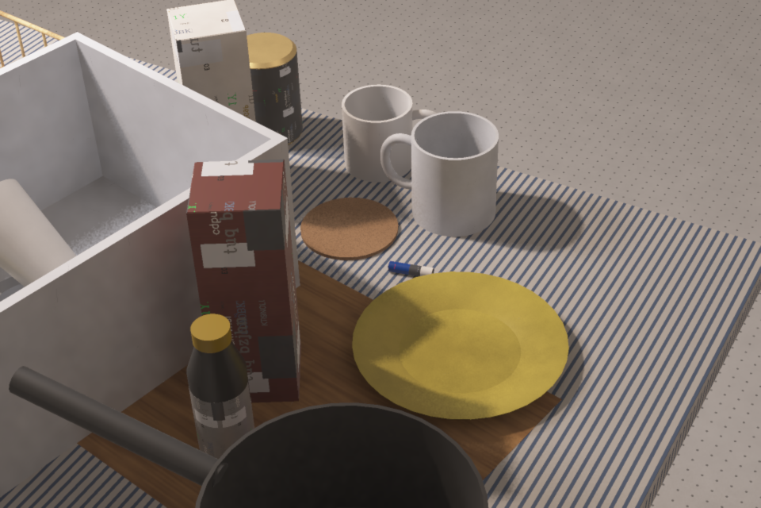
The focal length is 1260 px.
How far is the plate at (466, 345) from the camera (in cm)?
112.5
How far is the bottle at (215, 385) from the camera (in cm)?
96.1
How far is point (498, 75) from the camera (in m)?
3.240
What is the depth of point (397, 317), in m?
1.159
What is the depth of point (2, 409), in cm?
97.8
